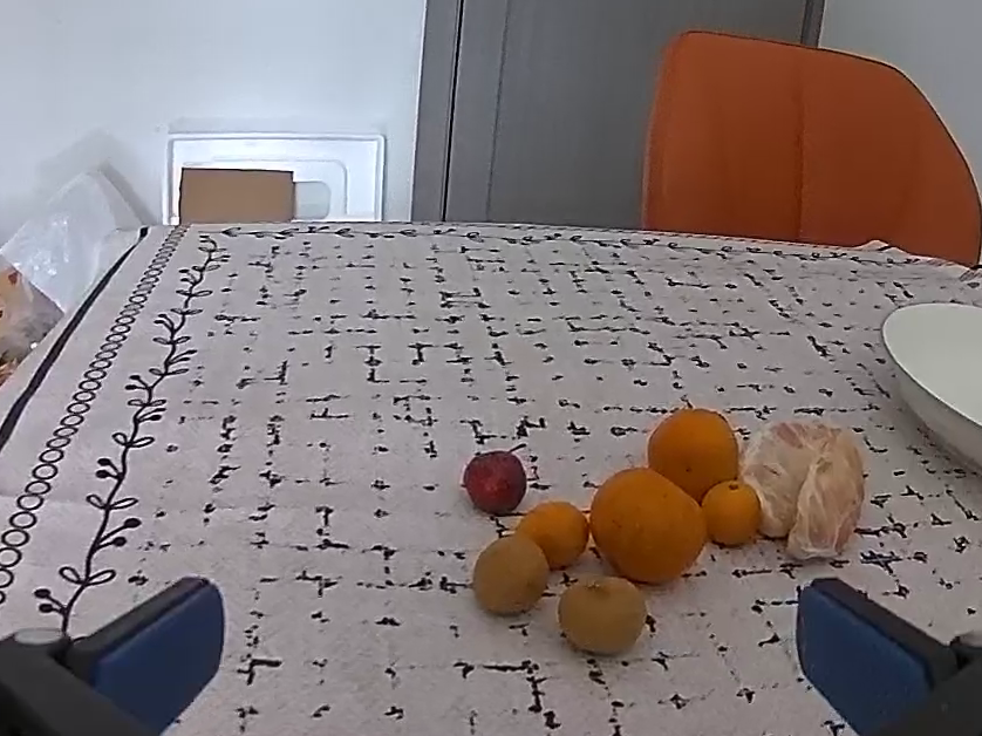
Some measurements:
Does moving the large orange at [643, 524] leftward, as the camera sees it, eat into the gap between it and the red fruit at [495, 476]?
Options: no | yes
yes
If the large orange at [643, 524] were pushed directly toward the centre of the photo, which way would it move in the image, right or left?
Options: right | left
left
